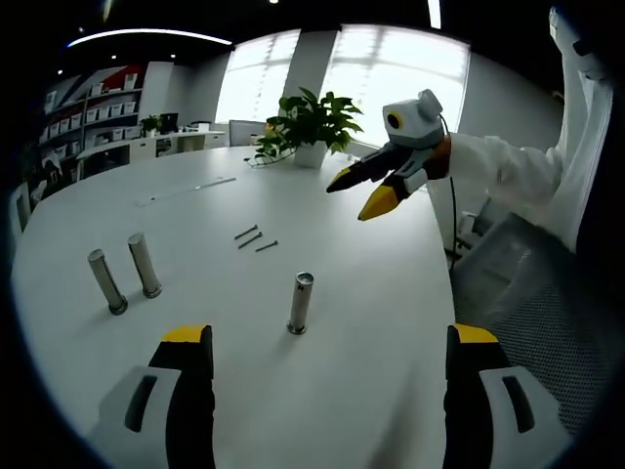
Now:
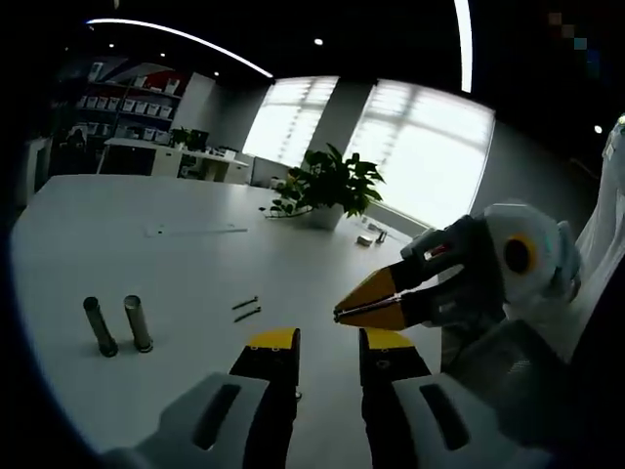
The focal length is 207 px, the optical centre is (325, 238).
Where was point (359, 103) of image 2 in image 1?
[326, 50]
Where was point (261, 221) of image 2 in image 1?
[247, 170]
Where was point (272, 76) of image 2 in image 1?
[231, 43]
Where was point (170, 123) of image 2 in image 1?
[137, 116]
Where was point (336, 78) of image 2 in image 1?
[298, 31]
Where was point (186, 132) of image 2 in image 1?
[154, 118]
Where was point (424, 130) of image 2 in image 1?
[397, 67]
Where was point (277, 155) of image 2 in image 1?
[252, 116]
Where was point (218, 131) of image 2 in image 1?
[186, 108]
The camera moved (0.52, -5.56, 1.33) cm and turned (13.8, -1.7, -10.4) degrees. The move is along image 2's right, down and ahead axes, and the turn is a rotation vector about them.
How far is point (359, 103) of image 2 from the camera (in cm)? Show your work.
Same point in image 1: (326, 50)
Lens distortion: too large to triangulate
Depth by eye ≈ 244.1 cm
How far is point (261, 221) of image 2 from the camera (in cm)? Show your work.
Same point in image 1: (247, 170)
Lens distortion: too large to triangulate
Depth by eye ≈ 68.0 cm
